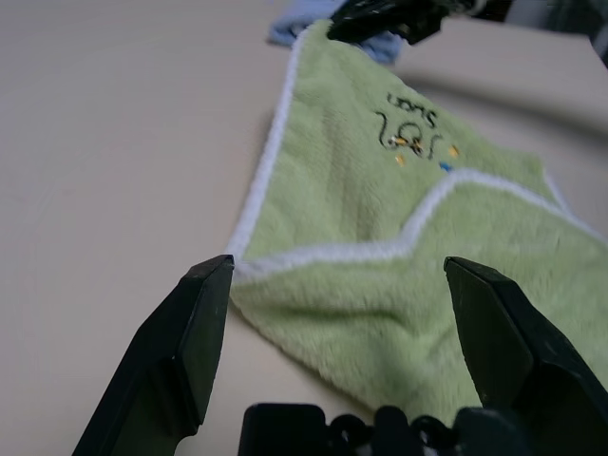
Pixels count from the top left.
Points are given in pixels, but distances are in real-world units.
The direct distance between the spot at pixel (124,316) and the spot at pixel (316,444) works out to six inches.
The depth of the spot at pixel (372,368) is seven inches.
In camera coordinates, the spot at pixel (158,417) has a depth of three inches.
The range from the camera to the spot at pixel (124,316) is seven inches.
